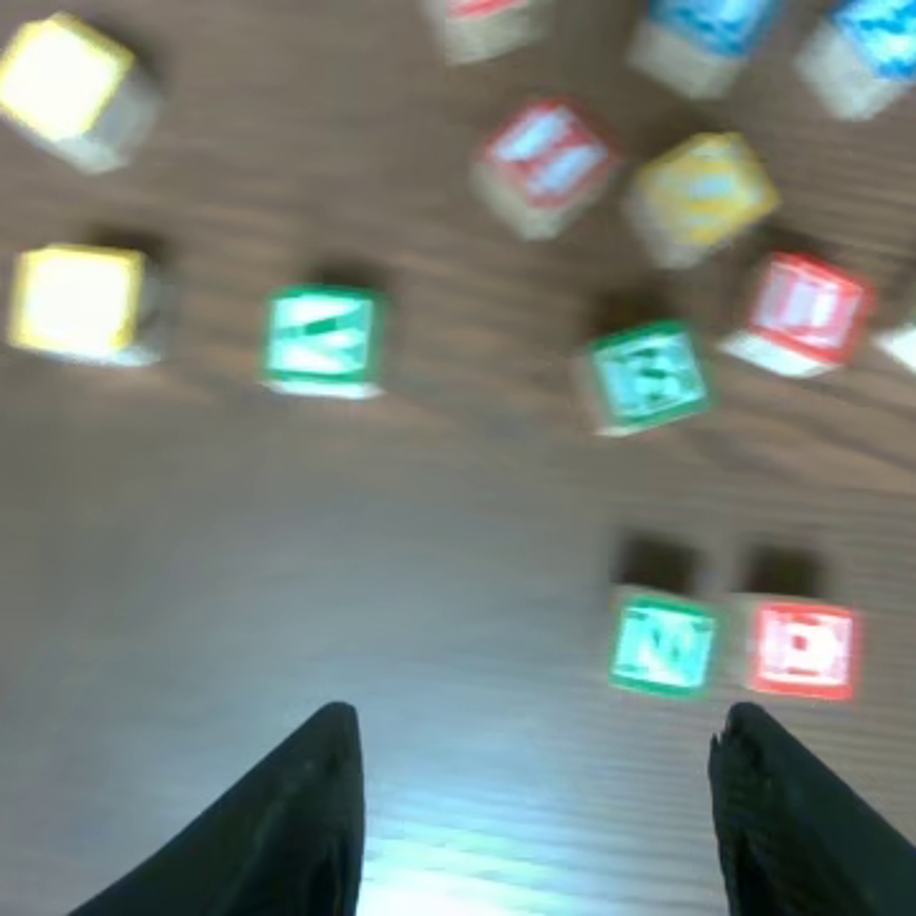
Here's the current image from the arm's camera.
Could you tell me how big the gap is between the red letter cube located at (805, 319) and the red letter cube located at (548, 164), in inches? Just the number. 2.3
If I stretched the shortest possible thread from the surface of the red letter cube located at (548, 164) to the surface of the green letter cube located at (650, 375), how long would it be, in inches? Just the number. 1.6
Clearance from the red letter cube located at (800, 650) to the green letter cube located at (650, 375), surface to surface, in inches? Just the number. 2.4
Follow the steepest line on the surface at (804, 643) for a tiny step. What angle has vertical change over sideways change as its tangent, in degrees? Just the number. 1
